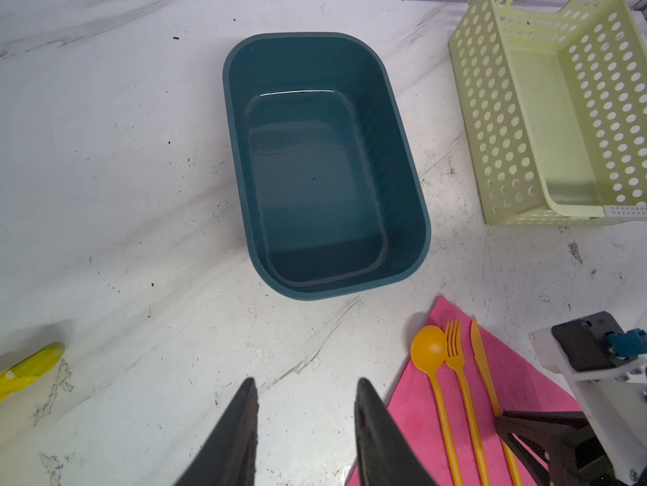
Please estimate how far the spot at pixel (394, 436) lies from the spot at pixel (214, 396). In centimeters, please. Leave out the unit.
22
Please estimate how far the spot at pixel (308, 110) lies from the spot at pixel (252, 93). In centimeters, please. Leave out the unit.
7
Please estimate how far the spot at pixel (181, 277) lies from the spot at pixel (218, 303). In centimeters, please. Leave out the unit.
4
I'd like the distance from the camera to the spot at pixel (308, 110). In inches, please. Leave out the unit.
13
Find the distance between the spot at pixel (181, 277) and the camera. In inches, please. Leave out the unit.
10
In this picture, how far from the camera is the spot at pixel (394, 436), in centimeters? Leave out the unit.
7
